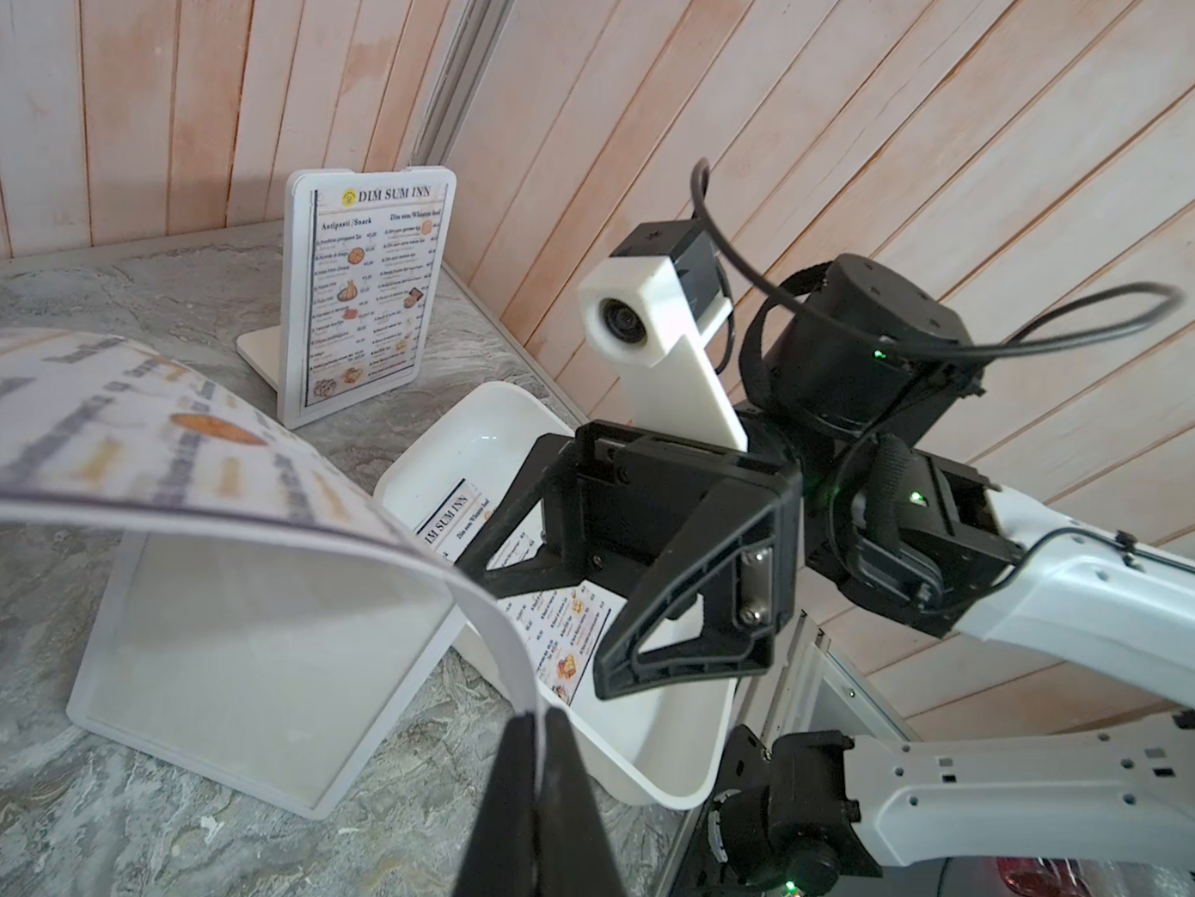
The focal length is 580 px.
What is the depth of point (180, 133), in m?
0.544
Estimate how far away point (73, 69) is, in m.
0.450
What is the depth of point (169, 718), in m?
0.336
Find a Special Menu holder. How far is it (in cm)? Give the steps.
Position in the image: (365, 225)
Endpoints: (316, 419), (363, 174)
Span in pixels = √((363 − 316)² + (419 − 174)²) = 249 px
Physical span ≈ 21.2 cm
Depth = focal length × physical span ÷ span in pixels = 580 × 21.2 ÷ 249 = 49.4 cm
